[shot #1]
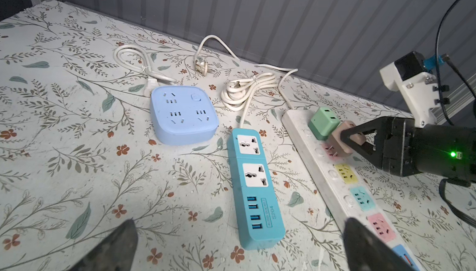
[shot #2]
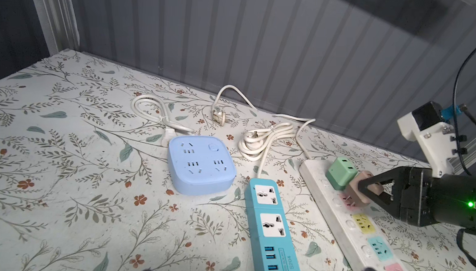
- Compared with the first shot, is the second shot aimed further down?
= no
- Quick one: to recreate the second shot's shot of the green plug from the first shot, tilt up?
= yes
